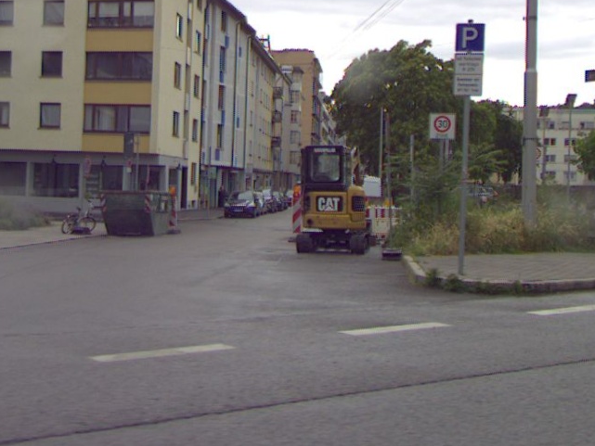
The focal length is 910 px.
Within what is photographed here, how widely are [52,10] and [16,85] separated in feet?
14.6

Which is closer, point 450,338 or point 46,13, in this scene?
point 450,338

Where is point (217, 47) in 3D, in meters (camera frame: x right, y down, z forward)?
(-5.87, -12.28, 65.99)

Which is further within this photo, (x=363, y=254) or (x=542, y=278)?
(x=363, y=254)

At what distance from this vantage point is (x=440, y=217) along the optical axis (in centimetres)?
2079

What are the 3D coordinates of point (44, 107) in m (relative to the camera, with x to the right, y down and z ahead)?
(-14.00, -6.11, 48.86)

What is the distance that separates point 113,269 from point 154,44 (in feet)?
118

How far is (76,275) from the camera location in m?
12.9

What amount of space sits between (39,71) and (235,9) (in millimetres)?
22683

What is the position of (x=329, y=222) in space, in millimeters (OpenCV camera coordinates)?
(701, -44, 22661)

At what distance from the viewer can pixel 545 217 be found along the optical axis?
22058 millimetres

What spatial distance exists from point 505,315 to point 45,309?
4.94 metres

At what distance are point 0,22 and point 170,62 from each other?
32.5 feet

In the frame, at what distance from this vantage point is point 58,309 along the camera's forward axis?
966cm

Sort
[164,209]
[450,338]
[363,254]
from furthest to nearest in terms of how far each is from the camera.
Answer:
1. [164,209]
2. [363,254]
3. [450,338]

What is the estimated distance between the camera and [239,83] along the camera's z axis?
73587 mm

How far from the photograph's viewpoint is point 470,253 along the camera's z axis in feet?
55.8

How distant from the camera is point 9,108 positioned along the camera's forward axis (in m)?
48.8

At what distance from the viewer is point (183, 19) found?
5661 centimetres

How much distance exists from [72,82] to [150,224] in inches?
820

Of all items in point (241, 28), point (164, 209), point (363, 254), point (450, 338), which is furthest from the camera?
point (241, 28)

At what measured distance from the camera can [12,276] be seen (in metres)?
12.5

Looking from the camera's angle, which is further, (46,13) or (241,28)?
(241,28)
